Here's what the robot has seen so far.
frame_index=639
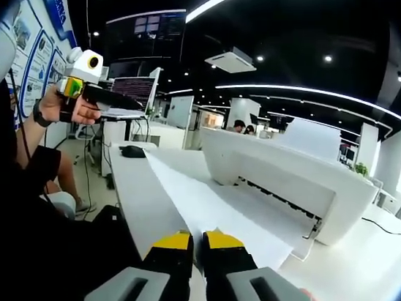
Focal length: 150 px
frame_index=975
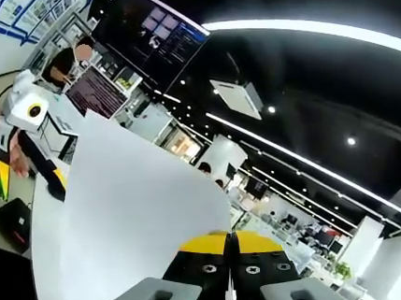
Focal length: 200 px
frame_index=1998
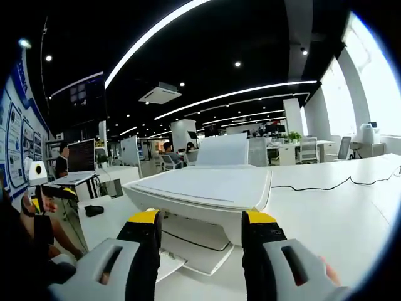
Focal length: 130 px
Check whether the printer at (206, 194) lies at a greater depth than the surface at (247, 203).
yes
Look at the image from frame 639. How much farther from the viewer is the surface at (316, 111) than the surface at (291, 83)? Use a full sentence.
Seen from the camera, the surface at (316, 111) lies further off than the surface at (291, 83) by about 0.57 m.
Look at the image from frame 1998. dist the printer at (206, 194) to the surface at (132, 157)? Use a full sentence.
Measured in 3D, the distance from the printer at (206, 194) to the surface at (132, 157) is 2.89 m.
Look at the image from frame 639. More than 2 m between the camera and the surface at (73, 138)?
yes
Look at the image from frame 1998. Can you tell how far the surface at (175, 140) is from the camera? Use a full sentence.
The surface at (175, 140) appears at a camera distance of 4.76 m.
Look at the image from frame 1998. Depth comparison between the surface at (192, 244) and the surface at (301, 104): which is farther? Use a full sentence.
Of the surface at (192, 244) and the surface at (301, 104), the more remote from the camera is the surface at (301, 104).
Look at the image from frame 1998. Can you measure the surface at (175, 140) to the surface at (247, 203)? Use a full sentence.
The vector from the surface at (175, 140) to the surface at (247, 203) has a length of 4.70 m.
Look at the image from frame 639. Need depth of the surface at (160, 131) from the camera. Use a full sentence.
The camera depth at the surface at (160, 131) is 2.14 m.
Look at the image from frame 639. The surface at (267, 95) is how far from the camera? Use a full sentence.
The camera depth at the surface at (267, 95) is 4.66 m.
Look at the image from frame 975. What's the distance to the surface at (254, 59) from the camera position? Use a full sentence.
The depth of the surface at (254, 59) is 2.87 m.
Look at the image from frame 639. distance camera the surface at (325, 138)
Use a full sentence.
The distance between the camera and the surface at (325, 138) comes out to 0.41 m.
